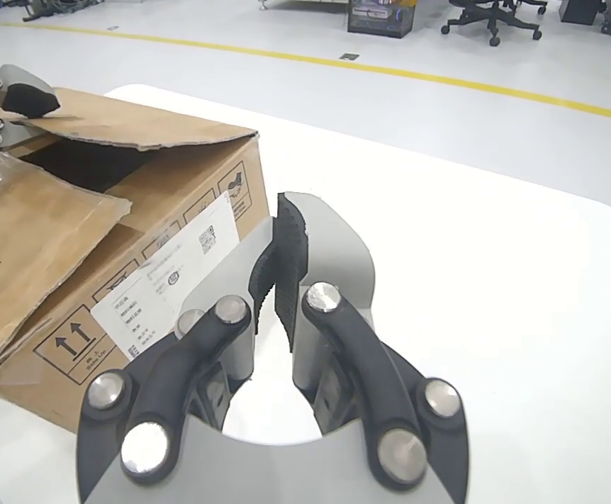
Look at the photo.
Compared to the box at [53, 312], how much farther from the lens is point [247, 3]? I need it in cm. 329.8 cm
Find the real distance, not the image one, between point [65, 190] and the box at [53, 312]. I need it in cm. 9.2 cm
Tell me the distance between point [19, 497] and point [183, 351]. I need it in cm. 32.2 cm
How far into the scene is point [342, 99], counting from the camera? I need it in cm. 192.1 cm
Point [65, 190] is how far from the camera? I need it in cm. 21.9 cm
